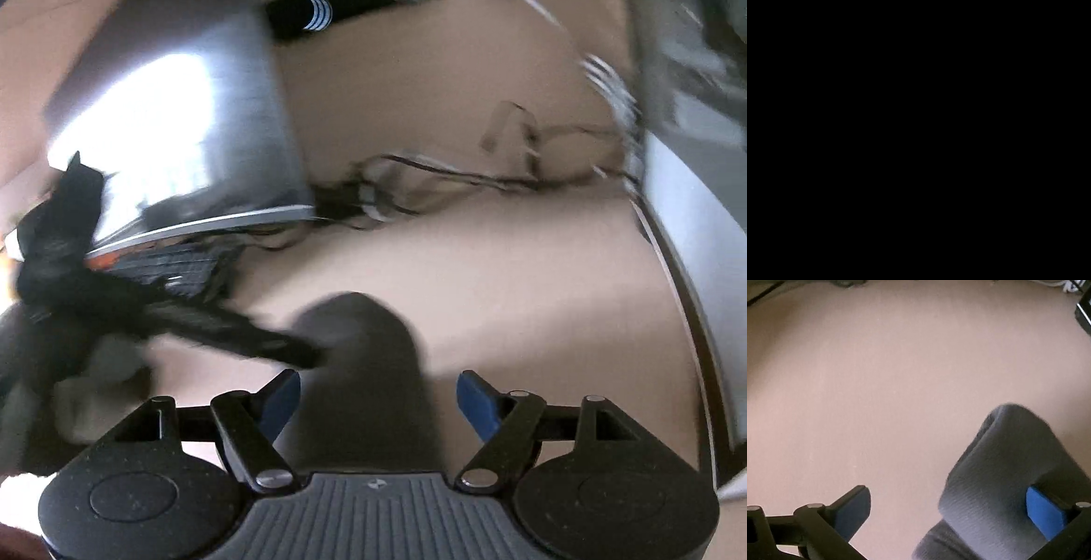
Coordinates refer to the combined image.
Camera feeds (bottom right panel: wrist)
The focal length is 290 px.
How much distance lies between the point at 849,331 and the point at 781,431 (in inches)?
5.11

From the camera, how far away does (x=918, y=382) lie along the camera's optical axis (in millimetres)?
271

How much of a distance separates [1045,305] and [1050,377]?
165mm

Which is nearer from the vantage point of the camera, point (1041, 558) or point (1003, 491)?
point (1041, 558)

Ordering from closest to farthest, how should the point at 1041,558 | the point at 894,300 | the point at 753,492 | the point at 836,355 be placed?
the point at 1041,558, the point at 753,492, the point at 836,355, the point at 894,300

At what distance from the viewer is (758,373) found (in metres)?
0.241

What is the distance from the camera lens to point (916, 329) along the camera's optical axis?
0.309 metres

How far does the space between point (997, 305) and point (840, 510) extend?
0.357 m

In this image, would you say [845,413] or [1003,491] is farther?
[845,413]

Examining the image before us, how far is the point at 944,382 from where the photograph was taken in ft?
0.911

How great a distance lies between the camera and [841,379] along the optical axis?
256 millimetres

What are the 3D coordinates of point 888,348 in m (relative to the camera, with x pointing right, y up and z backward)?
(-0.032, 0.072, -0.286)

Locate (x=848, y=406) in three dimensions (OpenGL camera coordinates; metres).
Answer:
(-0.061, 0.011, -0.244)

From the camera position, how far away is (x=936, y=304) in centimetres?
34.0

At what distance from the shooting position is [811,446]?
219mm

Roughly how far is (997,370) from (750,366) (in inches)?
10.13

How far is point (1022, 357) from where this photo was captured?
324 mm
